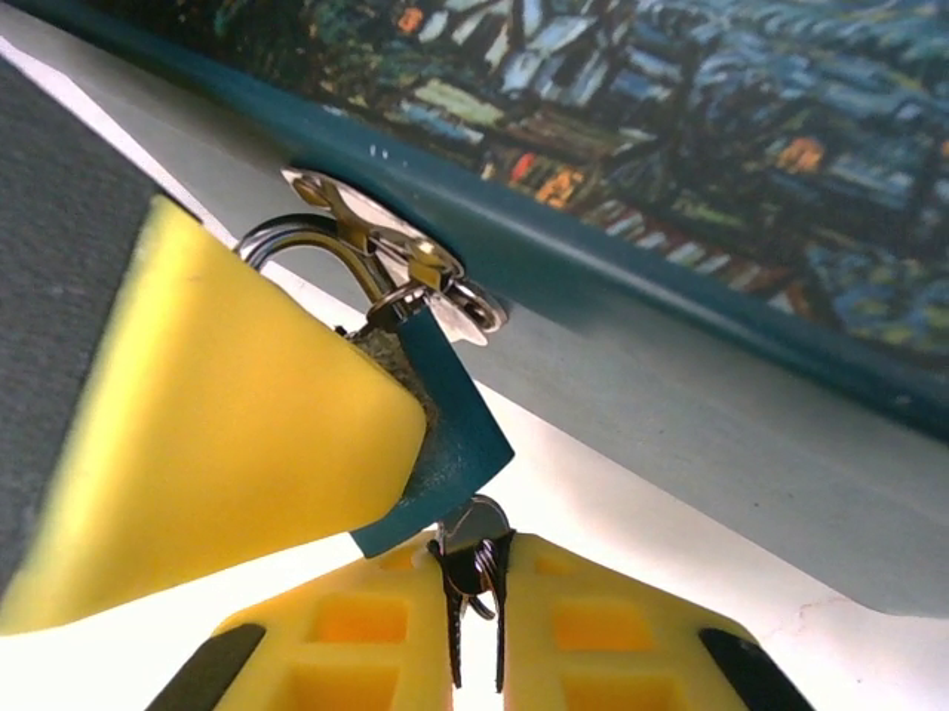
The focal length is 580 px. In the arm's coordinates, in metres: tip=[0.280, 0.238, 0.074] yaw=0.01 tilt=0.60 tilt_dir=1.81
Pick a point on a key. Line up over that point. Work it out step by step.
Key: at (478, 522)
Going straight down, the gripper lands at: (513, 509)
Gap right in the image ≈ 0.001 m
Gap up in the image ≈ 0.008 m (as if seen from straight overhead; perspective puts the point's pixel below the landing spot)
Image right, in the arm's axes = (cos(yaw), sin(yaw)) = (cos(0.01), sin(0.01)) = (1.000, 0.010)
Image up, in the arm's axes = (-sin(yaw), cos(yaw)) = (-0.010, 1.000)
Move = gap right × image right + gap up × image up = 0.001 × (1.000, 0.010) + 0.008 × (-0.010, 1.000) = (0.001, 0.008) m
Target = tip + move = (0.280, 0.238) + (0.001, 0.008) = (0.281, 0.246) m
Length of the move = √(0.001² + 0.008²) = 0.008 m
Lined up before moving (within 0.02 m)? 0.008 < 0.02, so yes
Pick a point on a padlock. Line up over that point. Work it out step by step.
Padlock: at (447, 422)
Going straight down, the gripper lands at: (513, 509)
Gap right in the image ≈ -0.002 m
Gap up in the image ≈ 0.023 m
Image right, in the arm's axes = (cos(yaw), sin(yaw)) = (cos(0.01), sin(0.01)) = (1.000, 0.010)
Image up, in the arm's axes = (-sin(yaw), cos(yaw)) = (-0.010, 1.000)
Move = gap right × image right + gap up × image up = -0.002 × (1.000, 0.010) + 0.023 × (-0.010, 1.000) = (-0.002, 0.023) m
Target = tip + move = (0.280, 0.238) + (-0.002, 0.023) = (0.278, 0.261) m
Length of the move = √((-0.002)² + 0.023²) = 0.023 m
Lined up before moving (within 0.02 m)? 0.023 ≥ 0.02, so no
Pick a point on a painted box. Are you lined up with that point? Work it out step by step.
Painted box: at (712, 134)
Going straight down, the gripper lands at: (513, 509)
Gap right in the image ≈ 0.024 m
Gap up in the image ≈ 0.045 m
Image right, in the arm's axes = (cos(yaw), sin(yaw)) = (cos(0.01), sin(0.01)) = (1.000, 0.010)
Image up, in the arm's axes = (-sin(yaw), cos(yaw)) = (-0.010, 1.000)
Move = gap right × image right + gap up × image up = 0.024 × (1.000, 0.010) + 0.045 × (-0.010, 1.000) = (0.024, 0.045) m
Target = tip + move = (0.280, 0.238) + (0.024, 0.045) = (0.304, 0.283) m
Length of the move = √(0.024² + 0.045²) = 0.051 m
Lined up (within 0.02 m)? 0.051 ≥ 0.02, so no
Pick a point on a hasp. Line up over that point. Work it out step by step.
Hasp: at (423, 273)
Going straight down, the gripper lands at: (513, 509)
Gap right in the image ≈ -0.003 m
Gap up in the image ≈ 0.040 m
Image right, in the arm's axes = (cos(yaw), sin(yaw)) = (cos(0.01), sin(0.01)) = (1.000, 0.010)
Image up, in the arm's axes = (-sin(yaw), cos(yaw)) = (-0.010, 1.000)
Move = gap right × image right + gap up × image up = -0.003 × (1.000, 0.010) + 0.040 × (-0.010, 1.000) = (-0.003, 0.040) m
Target = tip + move = (0.280, 0.238) + (-0.003, 0.040) = (0.277, 0.278) m
Length of the move = √((-0.003)² + 0.040²) = 0.040 m
Lined up before moving (within 0.02 m)? 0.040 ≥ 0.02, so no
